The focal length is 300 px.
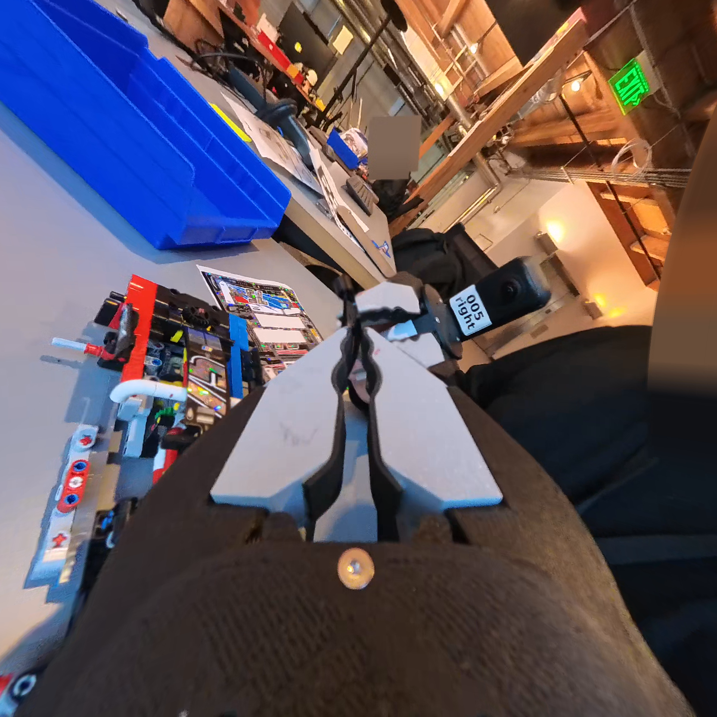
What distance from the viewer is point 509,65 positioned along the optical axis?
4.38 metres

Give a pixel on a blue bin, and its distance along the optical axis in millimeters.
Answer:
(136, 136), 268 millimeters

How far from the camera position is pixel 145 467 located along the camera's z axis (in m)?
0.19

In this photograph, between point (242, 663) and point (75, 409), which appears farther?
point (75, 409)

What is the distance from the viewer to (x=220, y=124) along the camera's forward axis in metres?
0.44

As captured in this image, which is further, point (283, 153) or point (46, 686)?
point (283, 153)

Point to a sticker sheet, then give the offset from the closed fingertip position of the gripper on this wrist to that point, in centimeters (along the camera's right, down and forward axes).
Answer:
(267, 310), offset (-12.1, -4.9, 25.1)

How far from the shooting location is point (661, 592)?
184mm

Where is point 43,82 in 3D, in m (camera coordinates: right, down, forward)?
(-0.283, -0.248, 0.271)

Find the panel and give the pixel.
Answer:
[346, 291]

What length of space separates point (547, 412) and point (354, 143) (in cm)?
287.2

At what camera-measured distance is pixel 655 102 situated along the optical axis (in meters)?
2.94

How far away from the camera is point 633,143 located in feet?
10.29

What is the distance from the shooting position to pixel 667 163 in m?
3.24

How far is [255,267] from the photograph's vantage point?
452 millimetres

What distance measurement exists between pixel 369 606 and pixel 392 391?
0.06 meters

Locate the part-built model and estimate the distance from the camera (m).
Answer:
(167, 368), 0.218 m

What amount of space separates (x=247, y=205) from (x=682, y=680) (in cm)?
61.6

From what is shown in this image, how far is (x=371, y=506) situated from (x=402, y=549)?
28.8 centimetres

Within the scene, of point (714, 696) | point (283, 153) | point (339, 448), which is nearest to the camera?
point (339, 448)

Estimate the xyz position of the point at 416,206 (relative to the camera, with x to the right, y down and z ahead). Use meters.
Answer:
(0.635, -1.652, 3.266)
